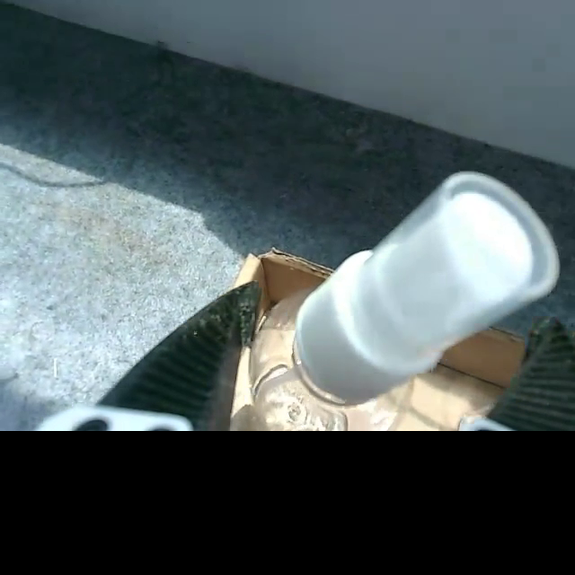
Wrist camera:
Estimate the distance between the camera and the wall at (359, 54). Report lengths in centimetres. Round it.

It's 24 cm away.

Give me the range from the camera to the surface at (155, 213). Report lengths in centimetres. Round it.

I'd say 21 cm.

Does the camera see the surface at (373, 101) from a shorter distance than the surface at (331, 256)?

no

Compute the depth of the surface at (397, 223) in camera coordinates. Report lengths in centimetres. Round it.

That's 22 cm.

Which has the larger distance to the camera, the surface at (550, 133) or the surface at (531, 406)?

The surface at (550, 133), by depth.

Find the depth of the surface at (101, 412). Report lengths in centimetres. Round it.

Somewhere near 7 cm.

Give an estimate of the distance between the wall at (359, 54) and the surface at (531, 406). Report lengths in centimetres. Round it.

I'd say 21 cm.

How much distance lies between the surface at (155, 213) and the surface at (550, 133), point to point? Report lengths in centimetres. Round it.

Straight line: 23 cm.

